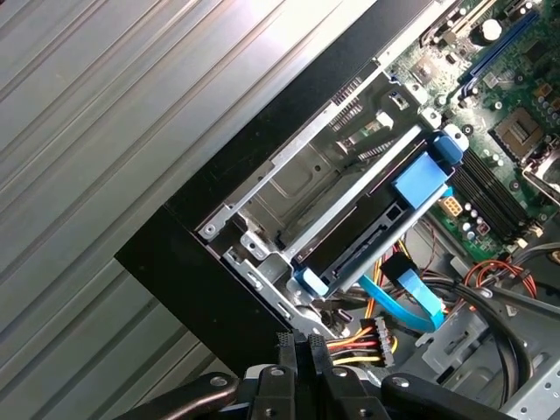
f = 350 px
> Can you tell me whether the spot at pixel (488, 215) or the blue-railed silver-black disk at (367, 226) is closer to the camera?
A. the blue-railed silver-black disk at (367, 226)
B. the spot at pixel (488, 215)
A.
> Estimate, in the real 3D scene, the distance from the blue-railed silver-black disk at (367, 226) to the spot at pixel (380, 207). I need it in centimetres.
1.2cm.
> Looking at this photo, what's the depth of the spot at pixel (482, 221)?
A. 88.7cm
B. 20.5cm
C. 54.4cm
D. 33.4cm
D.
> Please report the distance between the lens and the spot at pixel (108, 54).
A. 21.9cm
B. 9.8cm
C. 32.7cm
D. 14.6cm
C.
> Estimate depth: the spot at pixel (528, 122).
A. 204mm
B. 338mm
B.
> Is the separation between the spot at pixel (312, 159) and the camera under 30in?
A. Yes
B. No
A.
